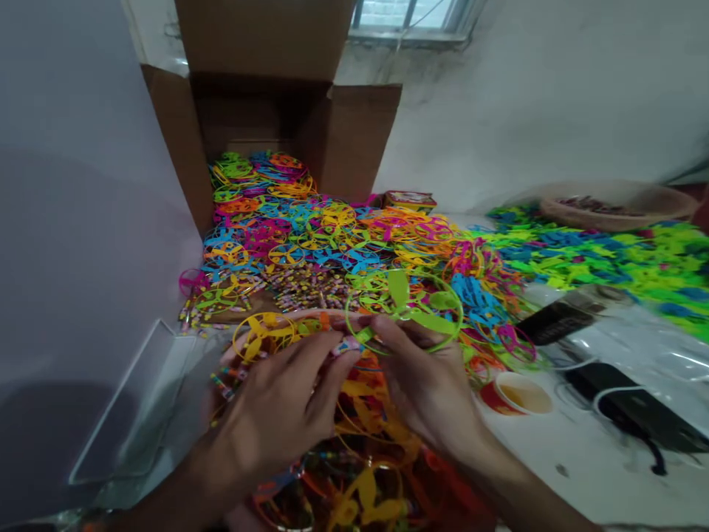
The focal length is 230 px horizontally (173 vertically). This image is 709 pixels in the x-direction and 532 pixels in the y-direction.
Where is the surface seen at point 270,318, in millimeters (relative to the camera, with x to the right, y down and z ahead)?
(-129, 109, 341)

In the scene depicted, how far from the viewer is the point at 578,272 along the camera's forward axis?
2.956 feet

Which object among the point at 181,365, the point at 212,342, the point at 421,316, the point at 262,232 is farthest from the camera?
the point at 262,232

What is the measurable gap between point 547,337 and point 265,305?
0.598 m

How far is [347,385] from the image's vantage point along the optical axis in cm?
26.6

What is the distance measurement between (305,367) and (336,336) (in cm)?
4.1

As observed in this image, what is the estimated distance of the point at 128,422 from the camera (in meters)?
0.263

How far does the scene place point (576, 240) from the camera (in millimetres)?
1053

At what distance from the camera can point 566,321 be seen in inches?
22.34

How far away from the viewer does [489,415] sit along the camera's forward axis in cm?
45.3

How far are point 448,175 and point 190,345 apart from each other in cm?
132.6

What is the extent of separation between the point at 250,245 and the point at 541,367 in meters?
0.736

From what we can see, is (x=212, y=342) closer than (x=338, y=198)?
Yes

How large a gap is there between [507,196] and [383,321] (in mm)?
1432

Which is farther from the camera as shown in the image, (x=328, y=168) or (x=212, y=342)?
(x=328, y=168)

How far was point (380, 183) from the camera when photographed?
1.215 m

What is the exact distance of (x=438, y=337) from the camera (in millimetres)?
220

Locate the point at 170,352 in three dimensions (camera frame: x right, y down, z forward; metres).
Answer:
(-0.339, 0.217, 0.363)

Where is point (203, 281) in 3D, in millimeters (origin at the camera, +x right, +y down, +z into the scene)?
(-377, 53, 512)

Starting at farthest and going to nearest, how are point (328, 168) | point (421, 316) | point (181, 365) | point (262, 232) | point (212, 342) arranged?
point (328, 168)
point (262, 232)
point (212, 342)
point (181, 365)
point (421, 316)

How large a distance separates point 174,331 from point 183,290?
11.2 cm

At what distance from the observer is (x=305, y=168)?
2.589 feet

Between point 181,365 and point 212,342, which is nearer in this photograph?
point 181,365
